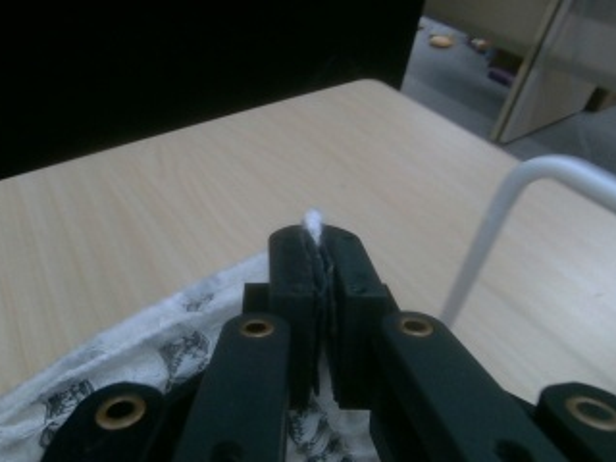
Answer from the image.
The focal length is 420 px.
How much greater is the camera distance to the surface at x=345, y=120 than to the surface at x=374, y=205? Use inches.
roughly 4.6 in
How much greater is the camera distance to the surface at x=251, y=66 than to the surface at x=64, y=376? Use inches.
roughly 43.9 in
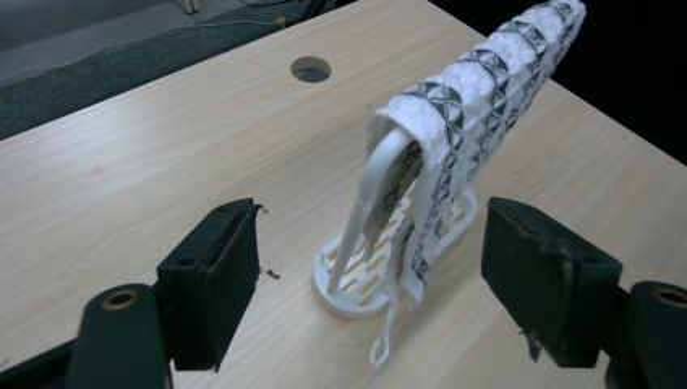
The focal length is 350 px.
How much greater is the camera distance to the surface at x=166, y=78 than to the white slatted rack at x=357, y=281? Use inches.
roughly 4.6 in
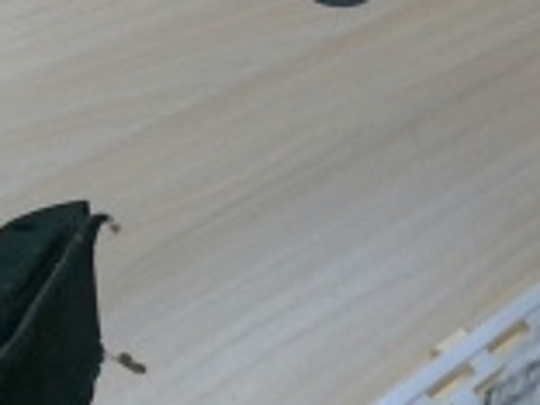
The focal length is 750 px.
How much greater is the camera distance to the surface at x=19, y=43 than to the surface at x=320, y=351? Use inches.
roughly 2.4 in
